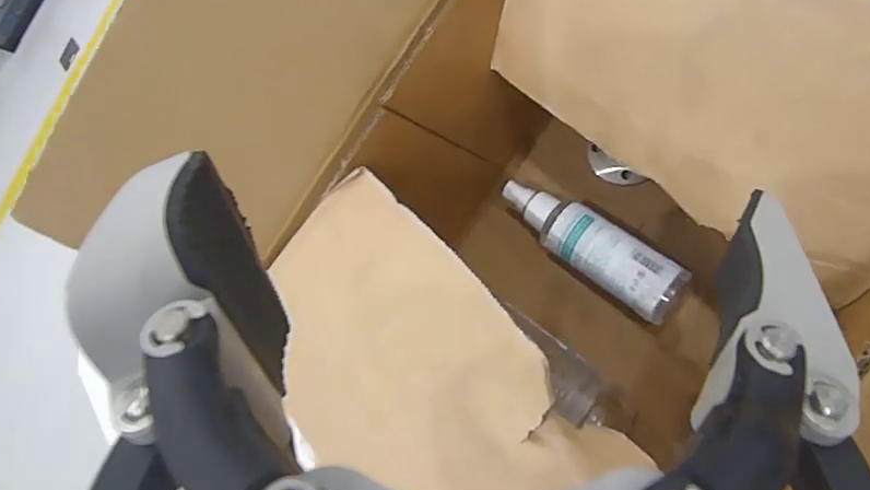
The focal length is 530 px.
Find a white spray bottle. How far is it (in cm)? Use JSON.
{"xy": [600, 248], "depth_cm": 32.2}
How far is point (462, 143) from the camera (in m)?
0.350
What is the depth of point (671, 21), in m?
0.240
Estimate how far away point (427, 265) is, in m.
0.250
